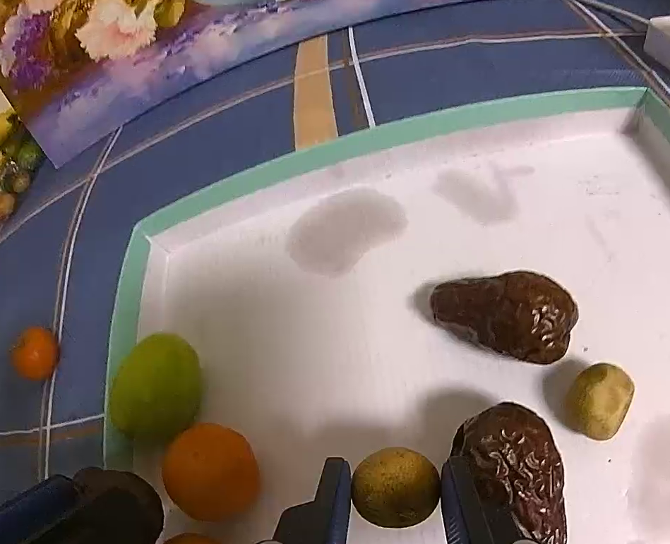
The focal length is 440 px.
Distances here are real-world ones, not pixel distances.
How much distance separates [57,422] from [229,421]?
13.9 cm

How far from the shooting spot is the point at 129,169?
32.2 centimetres

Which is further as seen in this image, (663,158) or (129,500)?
(663,158)

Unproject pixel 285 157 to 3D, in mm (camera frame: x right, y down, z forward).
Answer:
(-26, -58, 213)

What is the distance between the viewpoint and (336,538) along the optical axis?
8.1 cm

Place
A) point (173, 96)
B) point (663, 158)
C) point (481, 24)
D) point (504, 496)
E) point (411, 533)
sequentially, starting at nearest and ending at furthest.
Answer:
point (504, 496)
point (411, 533)
point (663, 158)
point (481, 24)
point (173, 96)

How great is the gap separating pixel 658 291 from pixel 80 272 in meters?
0.35

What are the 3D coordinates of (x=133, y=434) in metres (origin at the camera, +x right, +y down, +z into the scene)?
(-0.089, 0.065, 0.162)

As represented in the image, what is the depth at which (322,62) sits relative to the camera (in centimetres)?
30.8

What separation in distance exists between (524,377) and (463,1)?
0.33 meters

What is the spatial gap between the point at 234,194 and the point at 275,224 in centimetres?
2.8

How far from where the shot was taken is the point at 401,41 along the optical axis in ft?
0.97

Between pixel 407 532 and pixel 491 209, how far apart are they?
0.475 feet

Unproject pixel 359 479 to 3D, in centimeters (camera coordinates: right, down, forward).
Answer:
(0.6, 5.9, 11.4)

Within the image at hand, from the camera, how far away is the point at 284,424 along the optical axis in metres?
0.17

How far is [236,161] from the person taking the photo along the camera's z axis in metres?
0.27

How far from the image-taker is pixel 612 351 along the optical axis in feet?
0.46

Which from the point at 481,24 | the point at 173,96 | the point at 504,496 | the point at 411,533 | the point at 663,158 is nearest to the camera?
the point at 504,496

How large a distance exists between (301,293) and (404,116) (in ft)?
0.39

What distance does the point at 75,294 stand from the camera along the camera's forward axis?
0.880 ft

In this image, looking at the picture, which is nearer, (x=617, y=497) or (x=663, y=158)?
(x=617, y=497)

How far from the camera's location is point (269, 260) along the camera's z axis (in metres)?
0.22

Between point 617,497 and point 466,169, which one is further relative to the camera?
point 466,169
